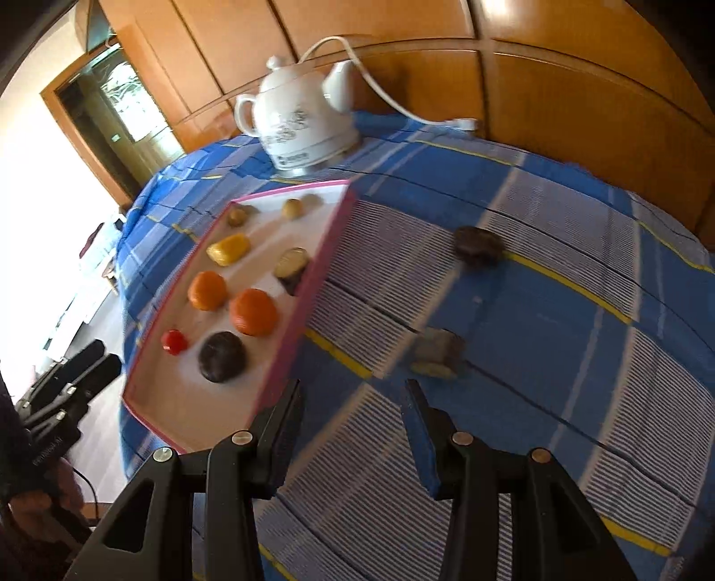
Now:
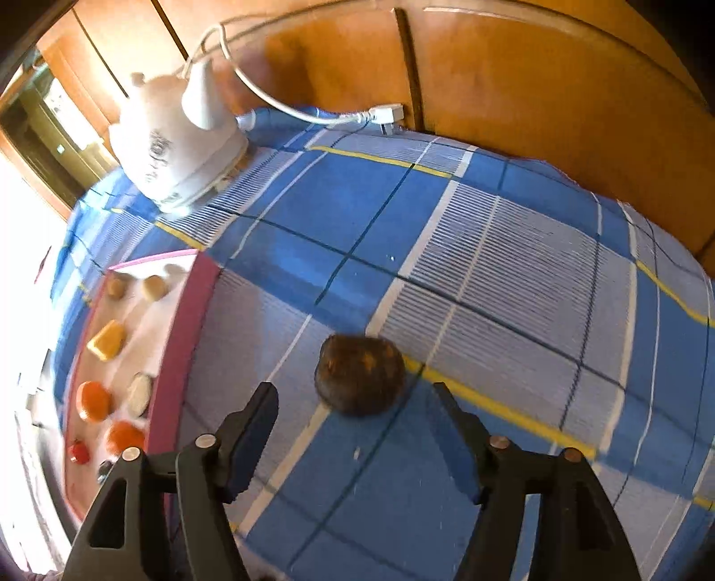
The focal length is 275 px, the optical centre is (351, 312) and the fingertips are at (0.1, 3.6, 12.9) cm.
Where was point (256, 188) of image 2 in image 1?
[374, 160]
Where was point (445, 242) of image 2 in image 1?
[514, 197]
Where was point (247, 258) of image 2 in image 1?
[383, 195]
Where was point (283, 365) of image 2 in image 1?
[421, 252]
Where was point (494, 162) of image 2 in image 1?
[542, 160]
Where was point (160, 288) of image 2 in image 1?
[297, 211]
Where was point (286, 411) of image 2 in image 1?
[425, 279]
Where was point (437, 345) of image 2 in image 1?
[520, 244]
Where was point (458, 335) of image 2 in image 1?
[532, 241]
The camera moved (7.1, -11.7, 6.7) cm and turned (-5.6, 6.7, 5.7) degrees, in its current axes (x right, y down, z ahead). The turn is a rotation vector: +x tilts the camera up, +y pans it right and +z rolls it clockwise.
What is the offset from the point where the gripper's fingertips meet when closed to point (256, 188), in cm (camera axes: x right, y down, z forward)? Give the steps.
Same point in image 1: (374, 160)
Lens distortion: too large to triangulate
Depth by eye ≈ 25.8 cm
Right of the camera ≈ -10.1 cm
Down from the camera ≈ -13.1 cm
From the fingertips = (right, down, depth) - fingertips = (-10.1, -13.1, 25.8) - (0.1, 3.6, 12.9) = (-10.2, -16.7, 12.9) cm
Between the fingers? no
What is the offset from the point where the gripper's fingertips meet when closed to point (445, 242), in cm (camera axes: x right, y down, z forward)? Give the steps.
Same point in image 1: (514, 197)
Lens distortion: too large to triangulate
Depth by eye ≈ 18.2 cm
Right of the camera ≈ 6.6 cm
Down from the camera ≈ -5.0 cm
From the fingertips = (right, down, depth) - fingertips = (6.6, -5.0, 18.2) - (0.1, 3.6, 12.9) = (6.5, -8.6, 5.3) cm
Between the fingers? no
